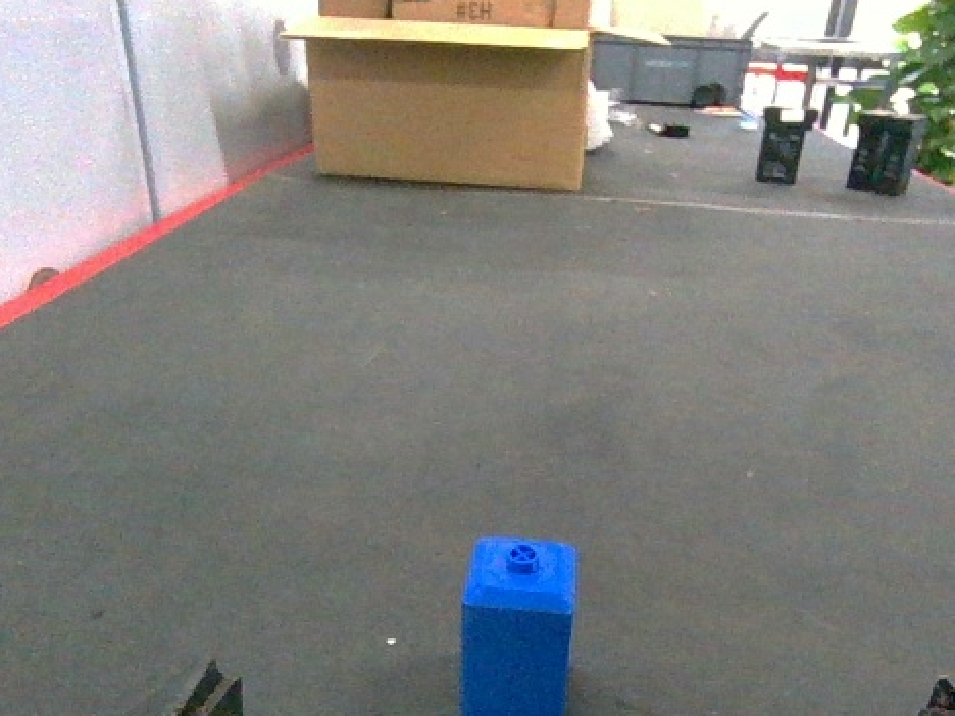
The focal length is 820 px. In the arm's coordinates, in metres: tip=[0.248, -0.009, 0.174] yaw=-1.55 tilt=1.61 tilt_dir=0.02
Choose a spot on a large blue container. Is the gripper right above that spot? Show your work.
Large blue container: at (519, 600)
Where the gripper would land: below the image
Error right in the image ≈ -0.002 m
Error up in the image ≈ 0.188 m
Image right, in the arm's axes = (cos(yaw), sin(yaw)) = (cos(-1.55), sin(-1.55)) = (0.021, -1.000)
Image up, in the arm's axes = (-sin(yaw), cos(yaw)) = (1.000, 0.021)
Move = error right · image right + error up · image up = -0.002 · (0.021, -1.000) + 0.188 · (1.000, 0.021) = (0.188, 0.006) m
Target = tip + move = (0.248, -0.009) + (0.188, 0.006) = (0.436, -0.003) m
Distance to move = √(0.188² + 0.006²) = 0.188 m
Lined up (within 0.02 m)? 0.188 ≥ 0.02, so no
